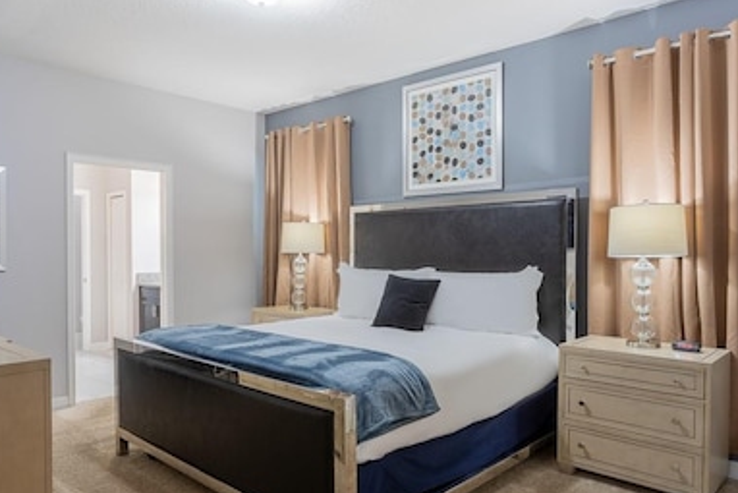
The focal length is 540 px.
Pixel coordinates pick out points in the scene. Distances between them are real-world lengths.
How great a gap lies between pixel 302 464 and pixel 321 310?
262 centimetres

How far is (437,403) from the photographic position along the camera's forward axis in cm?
227

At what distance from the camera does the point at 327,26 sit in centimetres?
344

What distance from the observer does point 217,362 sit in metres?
2.51

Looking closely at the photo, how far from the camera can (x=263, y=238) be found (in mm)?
5570

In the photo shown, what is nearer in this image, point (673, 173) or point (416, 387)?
point (416, 387)

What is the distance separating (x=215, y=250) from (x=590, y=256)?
11.2ft

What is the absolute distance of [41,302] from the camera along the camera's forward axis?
406cm

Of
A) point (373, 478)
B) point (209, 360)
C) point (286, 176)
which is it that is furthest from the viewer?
point (286, 176)

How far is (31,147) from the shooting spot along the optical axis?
4.05m

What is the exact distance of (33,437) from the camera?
1.37 metres

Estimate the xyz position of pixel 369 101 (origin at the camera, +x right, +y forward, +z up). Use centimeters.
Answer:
(1, 470, 123)

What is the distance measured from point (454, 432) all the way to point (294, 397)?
0.79 m

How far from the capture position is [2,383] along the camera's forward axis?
133 cm

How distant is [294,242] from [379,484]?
2996mm

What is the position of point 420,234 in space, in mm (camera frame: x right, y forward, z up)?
(385, 4073, 80)

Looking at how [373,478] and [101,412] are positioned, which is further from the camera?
[101,412]

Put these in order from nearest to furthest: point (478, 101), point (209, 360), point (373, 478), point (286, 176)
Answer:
1. point (373, 478)
2. point (209, 360)
3. point (478, 101)
4. point (286, 176)

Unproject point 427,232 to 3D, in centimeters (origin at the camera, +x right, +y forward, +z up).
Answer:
(44, 403, 9)

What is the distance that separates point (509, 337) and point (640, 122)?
1430mm

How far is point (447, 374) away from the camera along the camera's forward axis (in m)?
2.36

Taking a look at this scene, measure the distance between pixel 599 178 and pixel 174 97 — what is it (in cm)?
365

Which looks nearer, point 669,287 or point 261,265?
point 669,287
